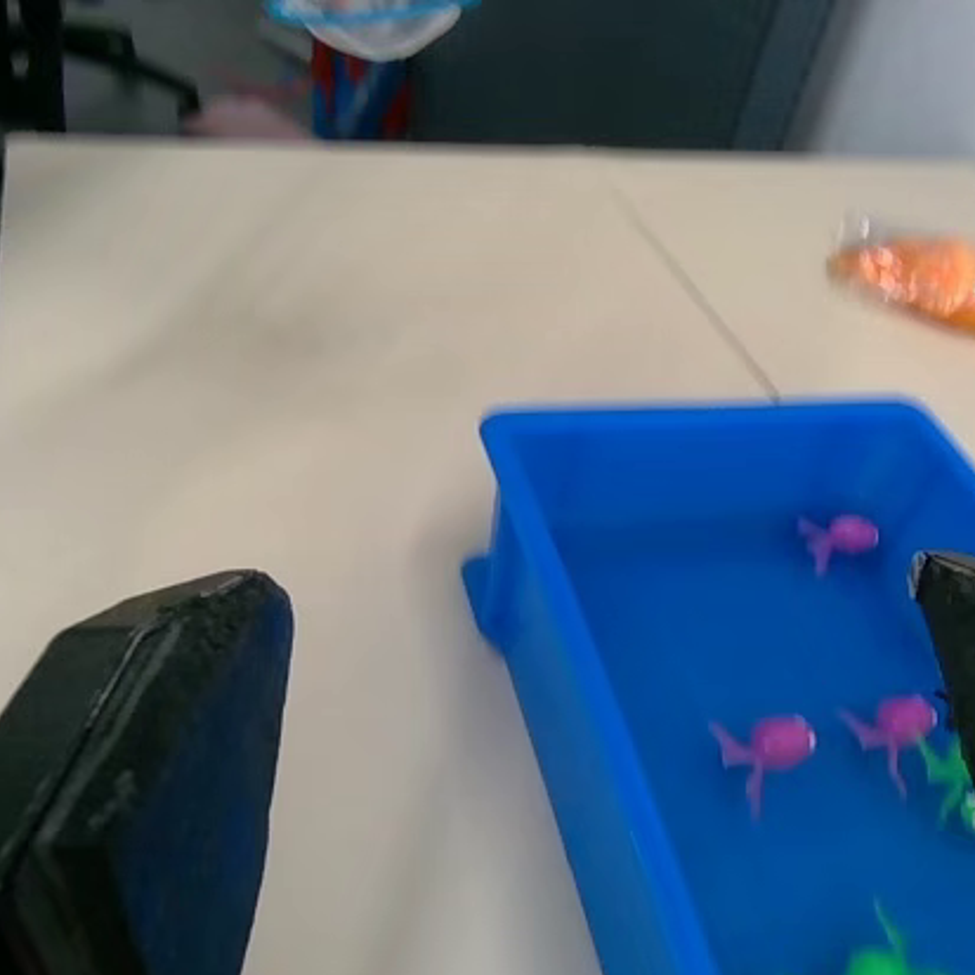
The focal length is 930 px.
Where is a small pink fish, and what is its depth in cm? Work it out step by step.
Location: (780, 737)
Opposite edges: (740, 767), (810, 727)
Apparent size = sqrt((810 - 740)**2 + (767 - 727)**2) = 81 px
Real size ~ 2.9 cm
Depth = focal length * real size / apparent size = 930 * 2.9 / 81 = 33.3 cm
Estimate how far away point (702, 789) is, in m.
0.327
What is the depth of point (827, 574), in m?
0.419
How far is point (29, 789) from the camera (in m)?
0.058
